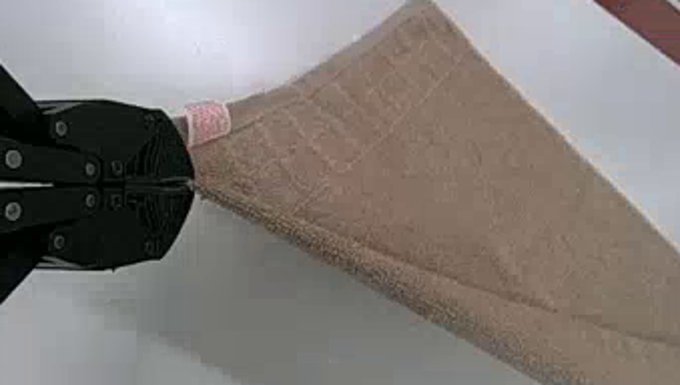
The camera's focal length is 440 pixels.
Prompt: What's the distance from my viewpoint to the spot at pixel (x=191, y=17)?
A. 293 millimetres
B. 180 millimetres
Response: A

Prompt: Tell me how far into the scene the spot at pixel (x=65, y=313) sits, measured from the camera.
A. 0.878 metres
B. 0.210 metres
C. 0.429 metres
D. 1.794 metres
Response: B

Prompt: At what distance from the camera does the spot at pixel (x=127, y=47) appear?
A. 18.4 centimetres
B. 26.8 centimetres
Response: B

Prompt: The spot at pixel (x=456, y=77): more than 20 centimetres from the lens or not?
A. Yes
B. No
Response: A

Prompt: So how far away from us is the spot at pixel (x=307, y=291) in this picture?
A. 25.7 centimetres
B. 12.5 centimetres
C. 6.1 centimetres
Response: A

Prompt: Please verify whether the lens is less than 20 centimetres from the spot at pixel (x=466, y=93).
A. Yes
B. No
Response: B

